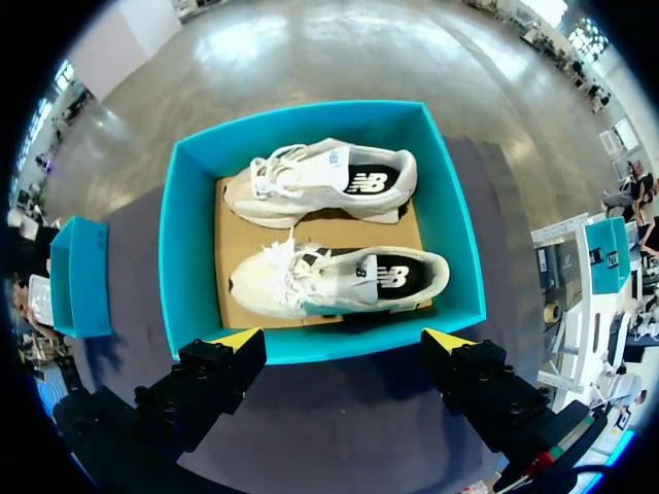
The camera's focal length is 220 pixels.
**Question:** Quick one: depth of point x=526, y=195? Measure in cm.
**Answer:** ~129.0 cm.

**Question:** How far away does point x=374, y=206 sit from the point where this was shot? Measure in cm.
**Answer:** ~27.5 cm.

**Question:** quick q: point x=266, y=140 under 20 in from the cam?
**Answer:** Yes.

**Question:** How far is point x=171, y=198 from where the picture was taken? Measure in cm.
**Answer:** ~21.5 cm.

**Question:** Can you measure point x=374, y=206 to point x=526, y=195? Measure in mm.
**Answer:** ~1854 mm.

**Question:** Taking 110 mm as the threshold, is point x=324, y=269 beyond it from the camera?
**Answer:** Yes.

